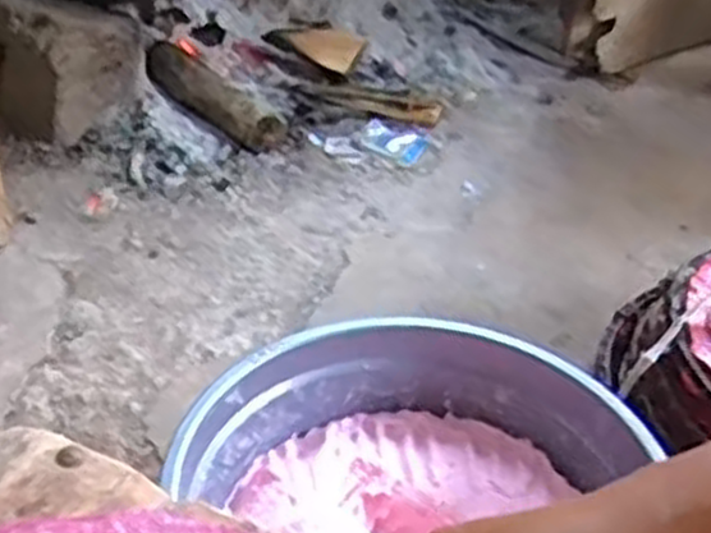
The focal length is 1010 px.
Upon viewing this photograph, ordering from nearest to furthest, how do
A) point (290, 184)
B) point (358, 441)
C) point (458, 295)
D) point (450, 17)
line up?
1. point (358, 441)
2. point (458, 295)
3. point (290, 184)
4. point (450, 17)

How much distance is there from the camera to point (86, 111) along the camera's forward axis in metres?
1.53

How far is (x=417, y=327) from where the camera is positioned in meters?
0.96

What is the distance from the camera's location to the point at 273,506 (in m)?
0.90

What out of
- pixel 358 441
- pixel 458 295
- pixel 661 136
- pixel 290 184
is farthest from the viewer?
pixel 661 136

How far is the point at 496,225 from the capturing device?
1443 mm

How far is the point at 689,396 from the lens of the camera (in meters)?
0.96

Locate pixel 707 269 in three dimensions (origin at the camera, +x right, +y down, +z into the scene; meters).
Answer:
(0.375, 0.004, 1.083)

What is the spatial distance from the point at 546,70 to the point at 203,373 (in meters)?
0.95

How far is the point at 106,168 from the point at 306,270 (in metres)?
0.38

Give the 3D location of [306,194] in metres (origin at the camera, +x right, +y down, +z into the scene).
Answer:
(-0.074, -0.105, 1.492)

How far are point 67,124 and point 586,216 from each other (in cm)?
78.4

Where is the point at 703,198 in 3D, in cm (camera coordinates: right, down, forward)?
(50.4, -9.7, 147.8)

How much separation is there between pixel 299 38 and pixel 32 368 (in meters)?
0.84

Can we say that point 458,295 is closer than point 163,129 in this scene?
Yes

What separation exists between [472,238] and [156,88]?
0.56 metres

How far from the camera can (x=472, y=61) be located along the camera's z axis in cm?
179.5

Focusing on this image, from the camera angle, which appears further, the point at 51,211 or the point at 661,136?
the point at 661,136

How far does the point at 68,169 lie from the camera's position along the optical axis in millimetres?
1486

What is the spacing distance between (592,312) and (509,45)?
0.77 meters

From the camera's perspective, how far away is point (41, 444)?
0.63 m

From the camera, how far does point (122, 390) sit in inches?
44.69
